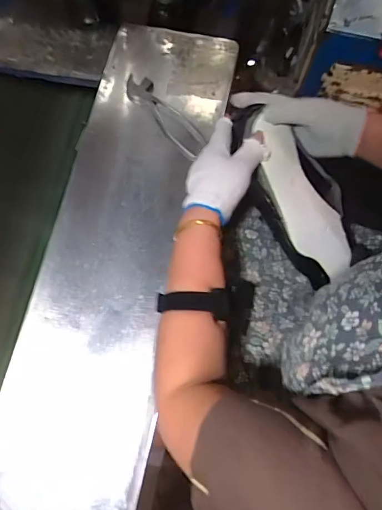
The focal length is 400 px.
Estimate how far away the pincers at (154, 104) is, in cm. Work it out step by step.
Opposite edges: (129, 75), (201, 147)
Actual size parallel to the image plane ≈ 17.6 cm
Size in pixels = √((201 - 129)² + (147 - 75)²) = 102 px
Distance from the camera = focal length × actual size / size in pixels = 400 × 17.6 / 102 = 69.0 cm
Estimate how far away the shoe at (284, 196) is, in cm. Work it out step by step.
Opposite edges: (241, 110), (344, 271)
Actual size parallel to the image plane ≈ 26.2 cm
Size in pixels = √((344 - 241)² + (271 - 110)²) = 191 px
Distance from the camera = focal length × actual size / size in pixels = 400 × 26.2 / 191 = 54.9 cm
